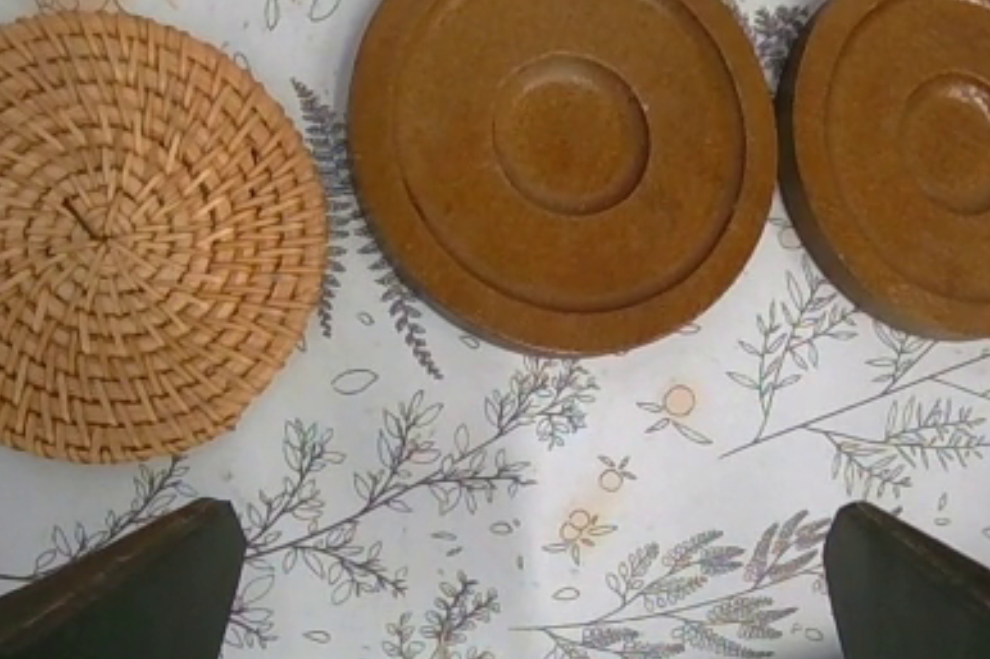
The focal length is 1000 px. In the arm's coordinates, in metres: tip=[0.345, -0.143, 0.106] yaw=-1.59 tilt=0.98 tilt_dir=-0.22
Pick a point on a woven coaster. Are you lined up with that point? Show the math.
Woven coaster: at (88, 237)
Where the gripper would land if it went straight down: (424, 505)
Offset right in the image ≈ -0.076 m
Offset up in the image ≈ 0.060 m
Image right, in the arm's axes = (cos(yaw), sin(yaw)) = (cos(-1.59), sin(-1.59)) = (-0.019, -1.000)
Image up, in the arm's axes = (-sin(yaw), cos(yaw)) = (1.000, -0.019)
Move = offset right × image right + offset up × image up = -0.076 × (-0.019, -1.000) + 0.060 × (1.000, -0.019) = (0.061, 0.075) m
Goal = tip + move = (0.345, -0.143) + (0.061, 0.075) = (0.406, -0.068) m
Length of the move = √(0.061² + 0.075²) = 0.097 m
Lined up (within 0.02 m)? 0.097 ≥ 0.02, so no
